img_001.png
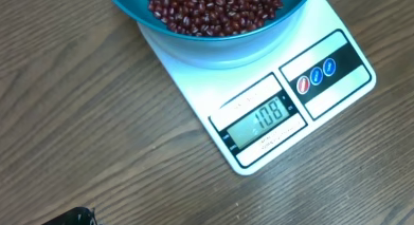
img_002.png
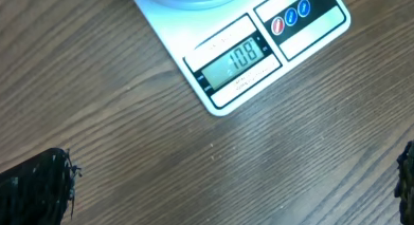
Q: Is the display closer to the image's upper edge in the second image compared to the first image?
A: yes
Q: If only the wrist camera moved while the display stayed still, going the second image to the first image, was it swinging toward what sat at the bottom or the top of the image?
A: the top
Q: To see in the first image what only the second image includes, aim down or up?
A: down
